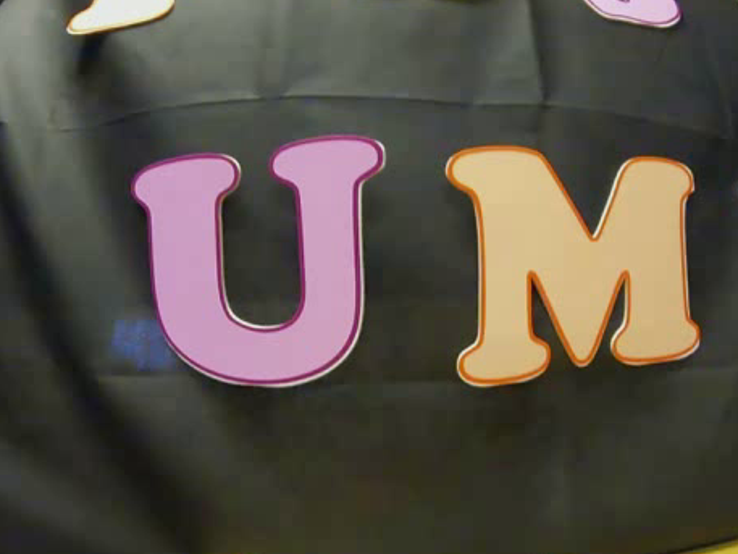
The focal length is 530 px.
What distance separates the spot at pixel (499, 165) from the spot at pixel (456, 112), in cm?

9.4 cm

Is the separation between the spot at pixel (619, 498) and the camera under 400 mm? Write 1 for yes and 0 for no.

0

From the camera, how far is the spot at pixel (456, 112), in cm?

59.6 cm

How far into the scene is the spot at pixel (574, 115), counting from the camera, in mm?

605 mm

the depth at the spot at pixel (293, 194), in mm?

582 mm

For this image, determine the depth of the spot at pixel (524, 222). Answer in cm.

57.6 cm

